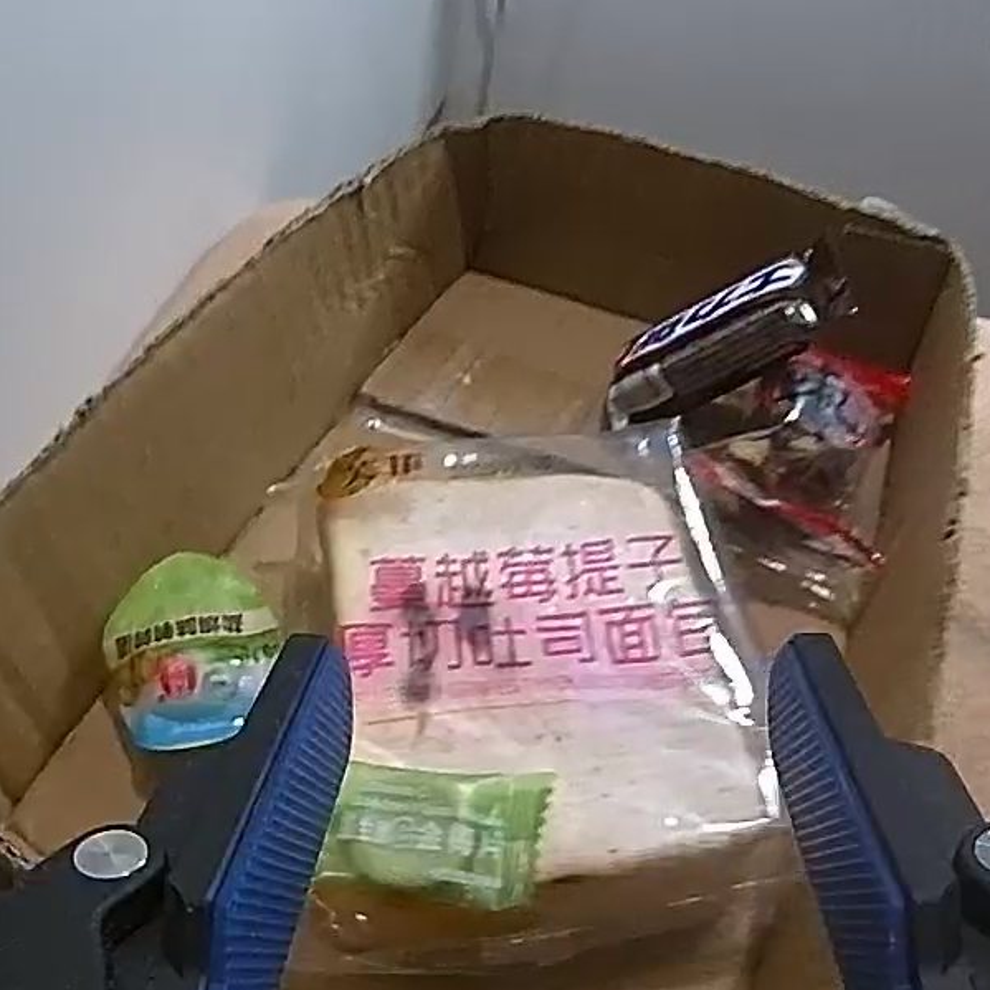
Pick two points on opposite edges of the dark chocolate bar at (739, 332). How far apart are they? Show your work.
Actual size ≈ 8.0 cm
Edge pixels: (605, 405), (843, 276)
Apparent size = sqrt((843 - 605)^2 + (405 - 276)^2) = 271 px
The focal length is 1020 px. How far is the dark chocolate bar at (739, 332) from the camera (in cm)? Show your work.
Distance = focal length * actual size / apparent size = 1020 * 8.0 / 271 = 30.1 cm
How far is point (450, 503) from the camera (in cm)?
23.5
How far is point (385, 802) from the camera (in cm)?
17.0
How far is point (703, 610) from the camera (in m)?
0.210
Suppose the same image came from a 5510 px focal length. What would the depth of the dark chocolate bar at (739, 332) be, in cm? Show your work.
Distance = focal length * actual size / apparent size = 5510 * 8.0 / 271 = 162.7 cm
